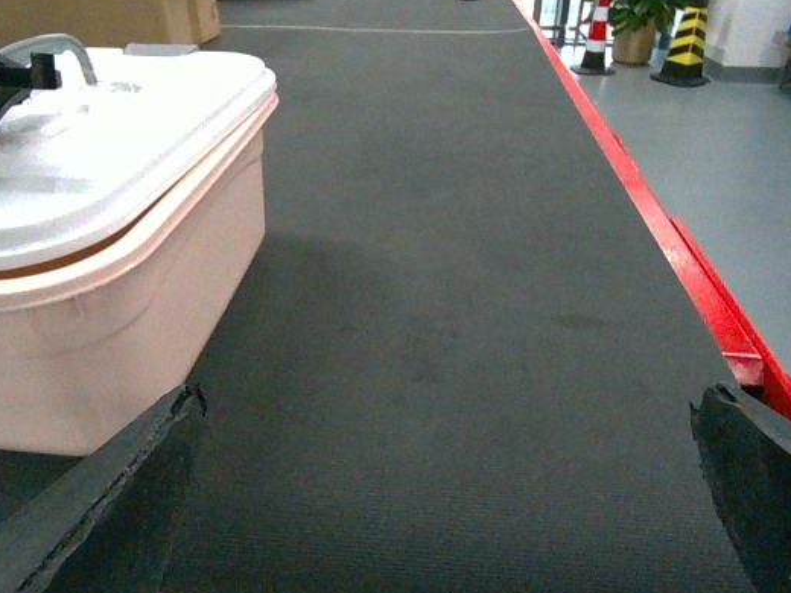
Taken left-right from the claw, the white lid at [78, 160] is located 7.1 in left.
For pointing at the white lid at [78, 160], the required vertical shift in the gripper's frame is down.
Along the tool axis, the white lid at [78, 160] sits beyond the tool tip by 9.2 in.
